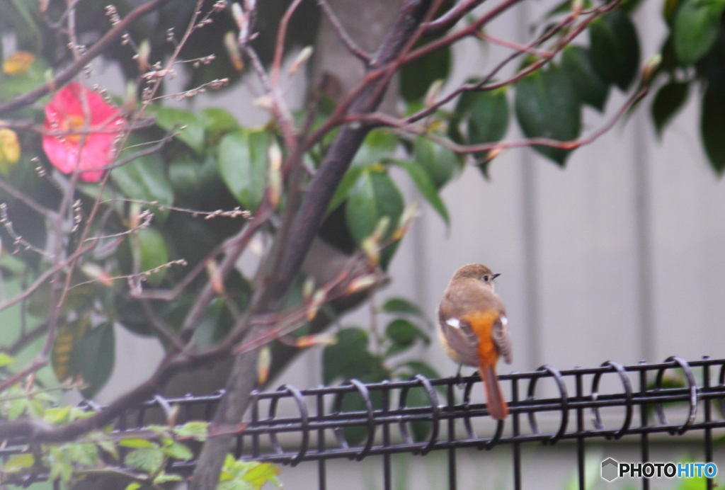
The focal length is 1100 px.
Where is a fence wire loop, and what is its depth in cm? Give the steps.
Pixel: (626, 400)
Endpoints: (612, 437), (613, 361)
Apparent size = sqrt((613 - 612)**2 + (437 - 361)**2) = 76 px
True size ~ 5.3 cm
Distance = focal length * true size / apparent size = 1100 * 5.3 / 76 = 76.7 cm
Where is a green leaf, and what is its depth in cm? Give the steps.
Pixel: (373, 207)
Endpoints: (374, 166), (381, 266)
Apparent size = sqrt((381 - 374)**2 + (266 - 166)**2) = 100 px
True size ~ 8.5 cm
Distance = focal length * true size / apparent size = 1100 * 8.5 / 100 = 93.5 cm
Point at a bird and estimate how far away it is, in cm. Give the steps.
Pixel: (476, 329)
Endpoints: (462, 267), (497, 419)
Apparent size = sqrt((497 - 462)**2 + (419 - 267)**2) = 156 px
True size ~ 13.9 cm
Distance = focal length * true size / apparent size = 1100 * 13.9 / 156 = 98.0 cm
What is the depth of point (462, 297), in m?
1.017
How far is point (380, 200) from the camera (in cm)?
92.8
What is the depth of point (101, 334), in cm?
95.1
